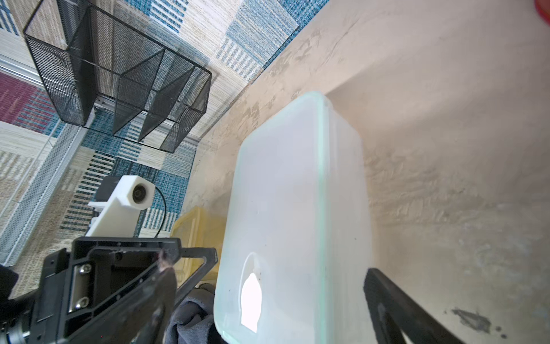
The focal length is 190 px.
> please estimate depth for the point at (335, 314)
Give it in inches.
It's 4.1 in away.
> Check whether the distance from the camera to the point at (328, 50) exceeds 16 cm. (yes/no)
yes
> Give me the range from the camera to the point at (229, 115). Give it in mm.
It's 580 mm away.
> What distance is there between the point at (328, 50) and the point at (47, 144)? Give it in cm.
Roughly 83.9 cm.
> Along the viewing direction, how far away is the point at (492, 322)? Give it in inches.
Its depth is about 4.1 in.
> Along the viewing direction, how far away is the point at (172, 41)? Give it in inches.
18.8 in from the camera.
